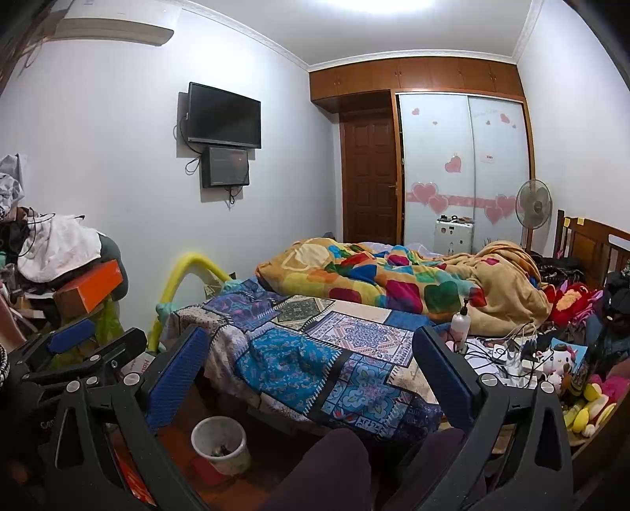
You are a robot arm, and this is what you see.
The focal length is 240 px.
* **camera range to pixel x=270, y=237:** 2.20 m
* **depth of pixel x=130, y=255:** 1.09 m
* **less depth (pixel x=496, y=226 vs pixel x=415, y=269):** pixel x=415, y=269
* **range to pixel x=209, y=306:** 0.84 m
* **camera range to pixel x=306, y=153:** 2.57 m
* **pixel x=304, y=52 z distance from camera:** 1.99 m
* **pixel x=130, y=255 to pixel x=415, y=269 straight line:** 1.46 m
